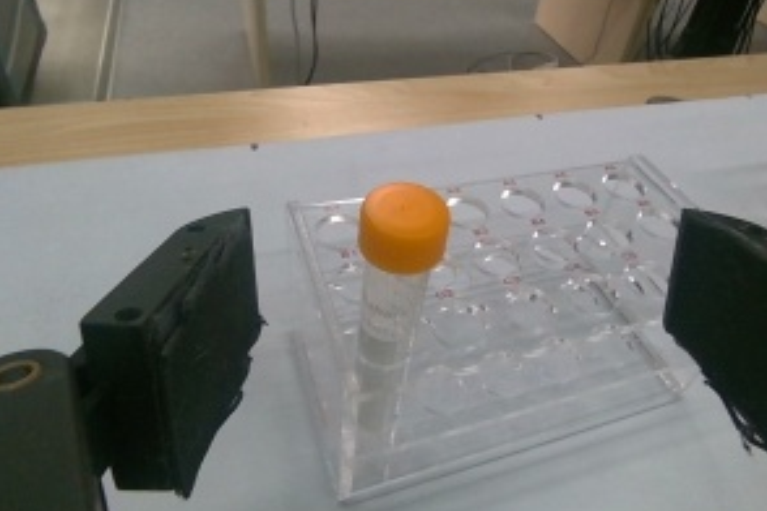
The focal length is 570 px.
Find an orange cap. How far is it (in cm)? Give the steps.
Location: (405, 215)
Edge pixels: (404, 183), (404, 272)
Apparent span = 272 - 183 = 89 px
Physical span ≈ 2.1 cm
Distance from the camera = focal length * physical span / apparent span = 570 * 2.1 / 89 = 13.4 cm
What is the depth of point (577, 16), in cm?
192.8
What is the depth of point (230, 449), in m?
0.21
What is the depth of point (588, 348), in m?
0.19
